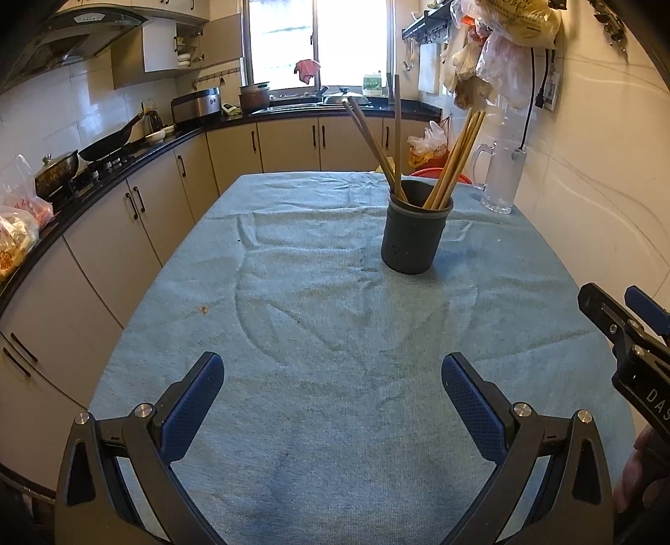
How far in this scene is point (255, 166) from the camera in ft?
4.749

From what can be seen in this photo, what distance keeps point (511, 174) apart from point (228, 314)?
578 millimetres

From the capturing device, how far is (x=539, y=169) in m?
0.490

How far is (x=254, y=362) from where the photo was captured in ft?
0.769

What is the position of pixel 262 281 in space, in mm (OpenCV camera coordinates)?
(-90, 3, 316)

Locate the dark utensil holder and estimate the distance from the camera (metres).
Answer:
[415,234], 0.285 metres

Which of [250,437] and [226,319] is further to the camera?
[226,319]

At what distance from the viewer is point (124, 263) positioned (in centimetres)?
78.5

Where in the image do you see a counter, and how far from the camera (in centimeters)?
(318,419), 19.5 centimeters

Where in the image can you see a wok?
(106, 144)

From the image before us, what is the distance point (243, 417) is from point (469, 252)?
37.5 cm

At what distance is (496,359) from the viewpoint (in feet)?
0.747

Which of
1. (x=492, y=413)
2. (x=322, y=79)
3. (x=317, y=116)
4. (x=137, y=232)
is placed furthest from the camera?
(x=322, y=79)

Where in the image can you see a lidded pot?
(57, 167)

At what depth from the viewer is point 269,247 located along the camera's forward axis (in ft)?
1.214

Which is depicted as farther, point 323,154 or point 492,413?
point 323,154

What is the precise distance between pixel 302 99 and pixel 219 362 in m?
1.993

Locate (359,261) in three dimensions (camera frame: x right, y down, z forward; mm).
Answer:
(35, -24, 345)

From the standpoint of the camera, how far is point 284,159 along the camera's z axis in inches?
55.73

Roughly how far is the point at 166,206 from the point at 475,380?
1.358 metres

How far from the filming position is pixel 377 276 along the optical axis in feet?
1.062
